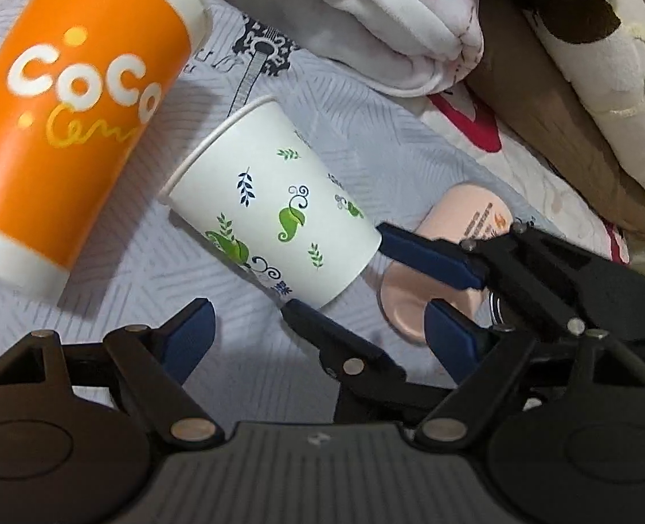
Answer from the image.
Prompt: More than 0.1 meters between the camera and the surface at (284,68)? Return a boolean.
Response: True

